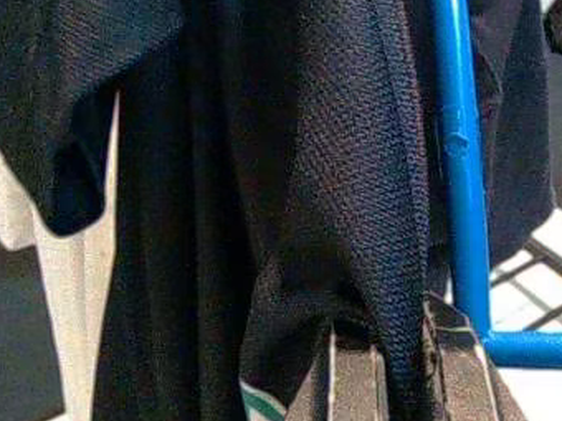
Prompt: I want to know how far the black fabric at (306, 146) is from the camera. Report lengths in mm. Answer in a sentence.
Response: It's roughly 90 millimeters from the lens.

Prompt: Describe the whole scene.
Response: Several dark pieces of fabric, which look like clothes, hang down across most of the view, with a pale cream piece on the left. A bright blue tubular frame runs down the right side and bends near the bottom. Behind it there is a bright white area with some dark lines.

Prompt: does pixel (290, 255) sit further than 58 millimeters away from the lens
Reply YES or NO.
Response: YES

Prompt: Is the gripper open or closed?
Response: Can't tell from this view

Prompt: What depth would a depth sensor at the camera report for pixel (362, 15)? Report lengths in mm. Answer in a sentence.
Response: Pixel (362, 15) sits about 88 millimeters away.

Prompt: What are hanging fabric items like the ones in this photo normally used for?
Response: Wearing as clothing

